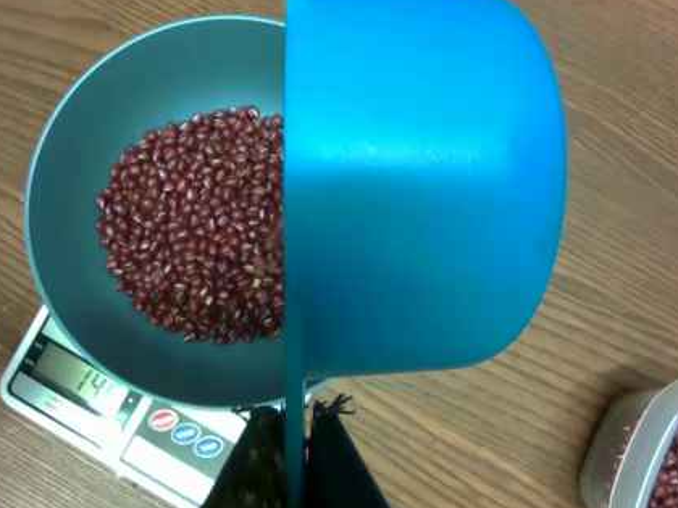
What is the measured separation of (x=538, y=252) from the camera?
0.09 meters

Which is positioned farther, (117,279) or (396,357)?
(117,279)

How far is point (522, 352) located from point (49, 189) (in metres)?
0.27

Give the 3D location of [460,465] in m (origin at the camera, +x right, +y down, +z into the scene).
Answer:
(0.071, 0.124, 0.313)

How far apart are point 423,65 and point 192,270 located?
187 mm

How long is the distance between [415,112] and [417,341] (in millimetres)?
39

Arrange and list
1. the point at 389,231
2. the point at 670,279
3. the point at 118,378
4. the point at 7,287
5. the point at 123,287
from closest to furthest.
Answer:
the point at 389,231, the point at 118,378, the point at 123,287, the point at 7,287, the point at 670,279

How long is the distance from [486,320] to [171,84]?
209 millimetres

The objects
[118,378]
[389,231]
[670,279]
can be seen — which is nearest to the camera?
[389,231]

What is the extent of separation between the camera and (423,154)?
0.08 m

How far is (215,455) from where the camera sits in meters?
0.28

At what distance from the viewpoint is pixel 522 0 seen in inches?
13.73

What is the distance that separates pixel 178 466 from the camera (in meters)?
0.28

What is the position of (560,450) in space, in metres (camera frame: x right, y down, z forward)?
(0.132, 0.117, 0.320)

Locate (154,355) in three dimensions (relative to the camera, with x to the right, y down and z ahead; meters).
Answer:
(-0.085, 0.046, 0.236)

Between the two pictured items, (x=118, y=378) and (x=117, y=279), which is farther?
(x=117, y=279)

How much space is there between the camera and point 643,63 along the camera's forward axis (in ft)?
1.16

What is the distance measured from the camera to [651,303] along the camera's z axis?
0.34 meters

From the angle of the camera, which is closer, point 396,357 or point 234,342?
point 396,357

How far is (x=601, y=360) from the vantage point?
0.33 metres

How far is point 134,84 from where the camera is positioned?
233 millimetres

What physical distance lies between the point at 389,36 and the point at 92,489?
0.30 metres
